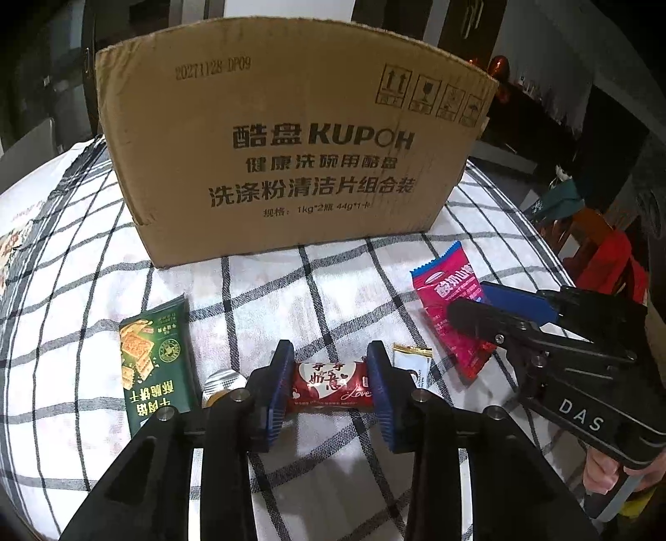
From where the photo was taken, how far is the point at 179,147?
94 millimetres

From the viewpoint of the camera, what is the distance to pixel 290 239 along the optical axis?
17.6 cm

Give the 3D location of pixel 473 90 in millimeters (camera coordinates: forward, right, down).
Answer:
(106, 89, -120)

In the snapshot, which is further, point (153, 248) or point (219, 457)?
point (153, 248)

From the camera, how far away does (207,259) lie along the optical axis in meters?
0.164

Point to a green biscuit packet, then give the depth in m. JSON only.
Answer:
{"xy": [153, 366], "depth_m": 0.108}

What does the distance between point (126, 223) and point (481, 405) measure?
32.5cm

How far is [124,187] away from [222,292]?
92mm

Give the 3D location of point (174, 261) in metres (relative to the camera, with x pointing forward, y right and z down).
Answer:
(0.152, -0.106, -0.015)

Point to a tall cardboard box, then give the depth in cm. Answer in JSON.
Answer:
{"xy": [291, 145], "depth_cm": 11.7}

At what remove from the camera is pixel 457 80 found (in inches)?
3.94

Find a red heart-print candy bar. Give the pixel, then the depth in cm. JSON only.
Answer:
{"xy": [330, 387], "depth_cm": 10.9}

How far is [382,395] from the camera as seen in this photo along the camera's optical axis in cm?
8.4

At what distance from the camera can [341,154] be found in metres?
0.130

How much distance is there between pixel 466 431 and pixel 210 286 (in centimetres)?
16.1

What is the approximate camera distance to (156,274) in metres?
0.154

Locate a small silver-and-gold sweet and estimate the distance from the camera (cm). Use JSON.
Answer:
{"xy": [222, 384], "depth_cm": 11.8}

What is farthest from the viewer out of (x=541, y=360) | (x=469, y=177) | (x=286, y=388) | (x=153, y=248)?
(x=469, y=177)

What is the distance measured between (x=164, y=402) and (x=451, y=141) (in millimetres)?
230

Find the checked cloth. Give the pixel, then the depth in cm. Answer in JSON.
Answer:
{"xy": [291, 300], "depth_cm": 16.2}

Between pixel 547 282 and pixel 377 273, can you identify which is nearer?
pixel 377 273

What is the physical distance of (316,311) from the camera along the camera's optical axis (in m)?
0.159

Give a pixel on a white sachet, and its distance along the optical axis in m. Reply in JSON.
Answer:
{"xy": [411, 360], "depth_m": 0.141}
